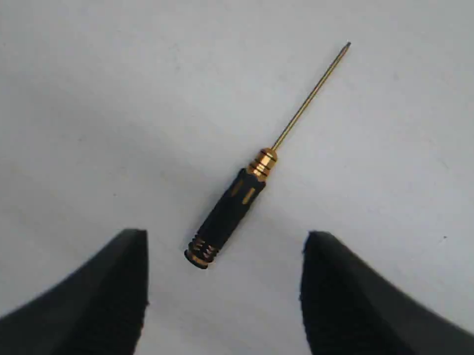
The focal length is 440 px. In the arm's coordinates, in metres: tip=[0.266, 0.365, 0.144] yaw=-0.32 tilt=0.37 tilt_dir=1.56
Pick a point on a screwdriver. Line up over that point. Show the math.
Screwdriver: at (230, 212)
Spot straight below the gripper: (248, 203)
Error right in the picture ~ -0.011 m
Error up in the picture ~ -0.006 m
Picture right, in the arm's axes = (cos(yaw), sin(yaw)) = (cos(-0.32), sin(-0.32)) = (0.949, -0.315)
Picture up, in the arm's axes = (-sin(yaw), cos(yaw)) = (0.315, 0.949)
Move = error right * picture right + error up * picture up = -0.011 * (0.949, -0.315) + (-0.006) * (0.315, 0.949) = (-0.012, -0.002) m
New position = tip + move = (0.266, 0.365) + (-0.012, -0.002) = (0.254, 0.363) m
Distance to move = sqrt((-0.012)**2 + (-0.002)**2) = 0.012 m
Lined up before the move (within 0.02 m)? 0.012 < 0.02, so yes
